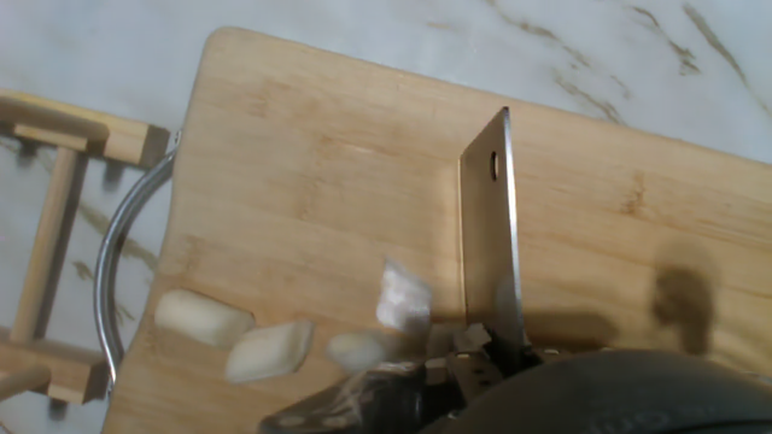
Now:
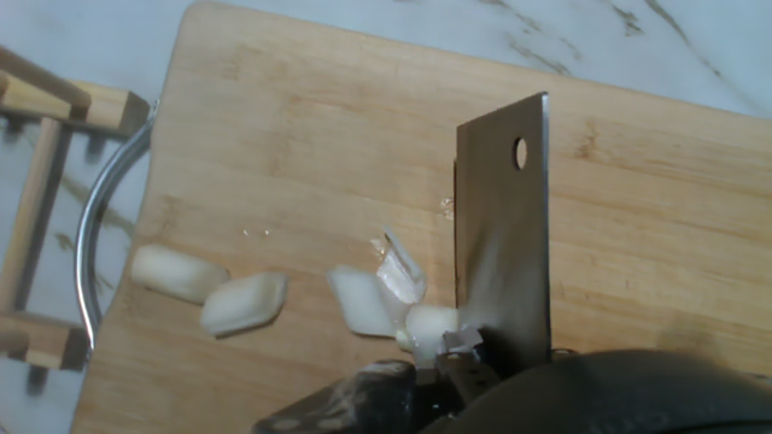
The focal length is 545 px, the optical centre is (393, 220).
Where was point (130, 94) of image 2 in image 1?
[150, 127]
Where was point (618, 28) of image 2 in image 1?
[673, 65]
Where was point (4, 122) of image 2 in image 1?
[17, 145]
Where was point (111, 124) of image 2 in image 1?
[131, 159]
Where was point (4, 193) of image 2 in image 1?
[20, 218]
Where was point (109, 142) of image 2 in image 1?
[127, 170]
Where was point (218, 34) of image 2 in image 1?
[245, 63]
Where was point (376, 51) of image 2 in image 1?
[414, 88]
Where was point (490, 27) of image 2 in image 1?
[535, 59]
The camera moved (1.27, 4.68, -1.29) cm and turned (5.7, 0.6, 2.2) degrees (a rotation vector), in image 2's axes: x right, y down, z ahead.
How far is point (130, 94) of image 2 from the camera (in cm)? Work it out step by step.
In image 1: (150, 127)
Lens distortion: small
With the camera's turn undone = (150, 127) rotated by (-5.7, -0.6, -2.2) degrees = (144, 191)
Shift in y = 191 - 94 = 97 px
Pixels from centre = 191 - 220 = -29 px
Depth = (focal length * move down - pixels from centre * move ahead) / shift = (545 * 4.68 - (-29) * (-1.29)) / 97 = (2550.6 - 37.41) / 97 = 2513.19 / 97 = 25.9 cm
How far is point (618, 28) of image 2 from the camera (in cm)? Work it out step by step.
In image 1: (673, 65)
Lens distortion: small
With the camera's turn undone = (673, 65) rotated by (-5.7, -0.6, -2.2) degrees = (654, 113)
Shift in y = 113 - 28 = 85 px
Pixels from centre = 113 - 220 = -107 px
Depth = (focal length * move down - pixels from centre * move ahead) / shift = (545 * 4.68 - (-107) * (-1.29)) / 85 = (2550.6 - 138.03) / 85 = 2412.57 / 85 = 28.4 cm
